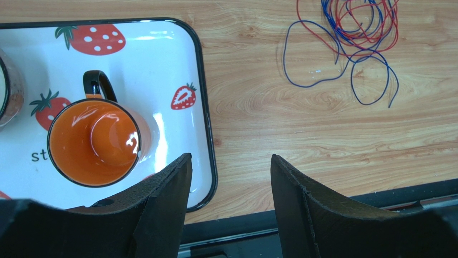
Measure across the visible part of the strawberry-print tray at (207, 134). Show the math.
True size ≈ 23.9 cm
Opposite edges: (19, 114), (208, 114)
Size in pixels = 208 - 19 = 189 px
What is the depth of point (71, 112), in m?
0.23
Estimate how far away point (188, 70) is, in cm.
32.6
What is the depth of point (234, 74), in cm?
34.5
